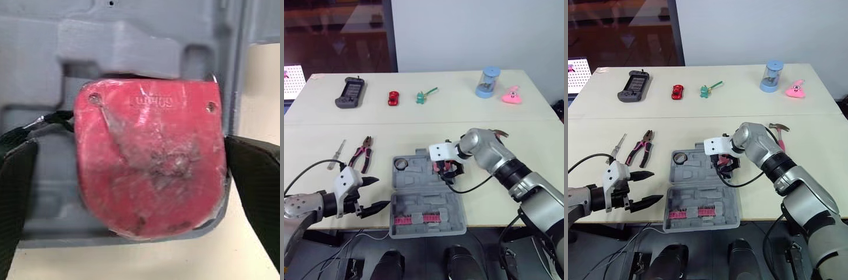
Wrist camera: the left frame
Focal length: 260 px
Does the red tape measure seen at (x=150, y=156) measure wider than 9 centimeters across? no
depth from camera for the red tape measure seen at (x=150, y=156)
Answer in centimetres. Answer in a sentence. The distance from the camera to the red tape measure seen at (x=150, y=156) comes out to 9 centimeters.
